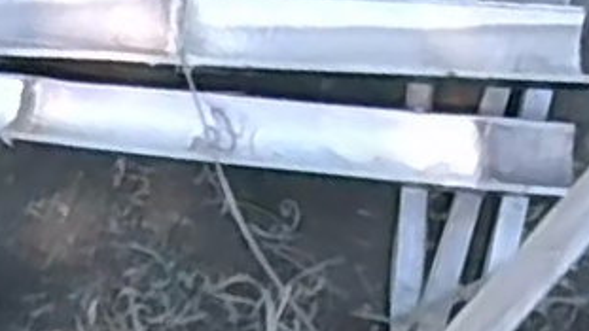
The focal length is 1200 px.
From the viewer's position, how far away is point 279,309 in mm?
1159

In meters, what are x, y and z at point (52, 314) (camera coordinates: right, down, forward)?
(-0.235, 0.145, 1.168)

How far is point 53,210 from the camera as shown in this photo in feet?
4.021

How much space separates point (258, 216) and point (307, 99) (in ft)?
0.475

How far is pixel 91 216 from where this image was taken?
4.017ft

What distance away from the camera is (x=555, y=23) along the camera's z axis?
51.35 inches

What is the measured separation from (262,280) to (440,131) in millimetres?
240

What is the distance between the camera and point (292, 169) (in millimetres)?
1233

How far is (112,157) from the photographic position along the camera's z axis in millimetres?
1247

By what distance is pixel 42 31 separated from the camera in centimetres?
127.3

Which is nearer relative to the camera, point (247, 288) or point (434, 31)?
point (247, 288)

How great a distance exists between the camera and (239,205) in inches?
47.62

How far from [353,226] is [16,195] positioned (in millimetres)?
347

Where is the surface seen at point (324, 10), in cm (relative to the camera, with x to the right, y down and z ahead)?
(3.3, -17.0, 131.3)

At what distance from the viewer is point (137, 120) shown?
4.032 feet

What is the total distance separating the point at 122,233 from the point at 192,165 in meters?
0.099

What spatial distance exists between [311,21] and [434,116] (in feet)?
0.577

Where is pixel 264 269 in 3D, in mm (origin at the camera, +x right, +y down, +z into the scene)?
(-30, 101, 1182)

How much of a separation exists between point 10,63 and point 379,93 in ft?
1.303
